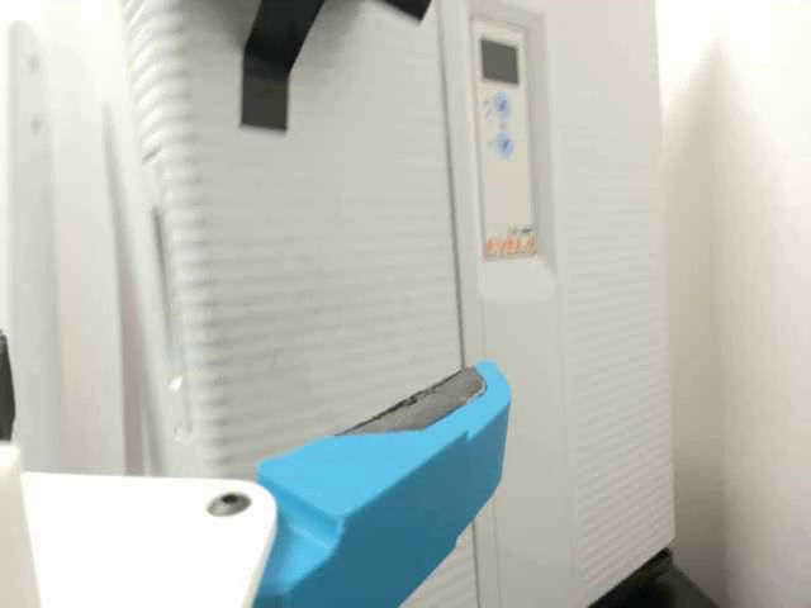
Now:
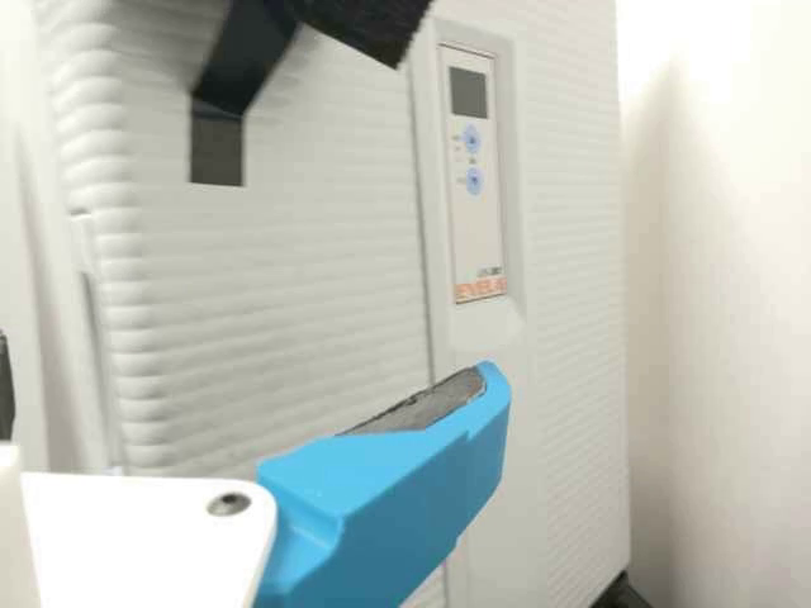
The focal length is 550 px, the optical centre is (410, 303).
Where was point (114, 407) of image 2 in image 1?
[178, 330]
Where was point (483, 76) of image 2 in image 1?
[514, 48]
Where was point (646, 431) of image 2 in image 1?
[692, 412]
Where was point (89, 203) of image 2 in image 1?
[158, 143]
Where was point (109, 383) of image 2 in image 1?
[173, 307]
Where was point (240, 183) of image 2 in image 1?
[285, 129]
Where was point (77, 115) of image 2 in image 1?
[150, 70]
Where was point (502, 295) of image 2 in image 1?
[532, 255]
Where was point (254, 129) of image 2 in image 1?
[297, 84]
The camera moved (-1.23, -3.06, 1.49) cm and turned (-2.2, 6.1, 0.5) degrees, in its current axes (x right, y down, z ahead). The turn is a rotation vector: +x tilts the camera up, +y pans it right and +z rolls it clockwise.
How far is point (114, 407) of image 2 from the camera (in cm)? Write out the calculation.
In image 1: (178, 330)
Lens distortion: small
Corrected for the turn = (178, 330) rotated by (2.2, -6.1, -0.5) degrees = (106, 312)
Disparity in y = 312 - 407 = -95 px
Pixels from centre = 312 - 303 = 9 px
Depth = (focal length × move down - pixels from centre × move ahead) / disparity = (550 × (-3.06) - 9 × 1.49) / (-95) = (-1683 - 13.41) / (-95) = -1696.41 / (-95) = 17.9 cm
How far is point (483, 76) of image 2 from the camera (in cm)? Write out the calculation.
In image 1: (514, 48)
Lens distortion: small
Corrected for the turn = (514, 48) rotated by (2.2, -6.1, -0.5) degrees = (453, 25)
Disparity in y = 25 - 76 = -51 px
Pixels from centre = 25 - 303 = -278 px
Depth = (focal length × move down - pixels from centre × move ahead) / disparity = (550 × (-3.06) - (-278) × 1.49) / (-51) = (-1683 - (-414.22)) / (-51) = -1268.78 / (-51) = 24.9 cm
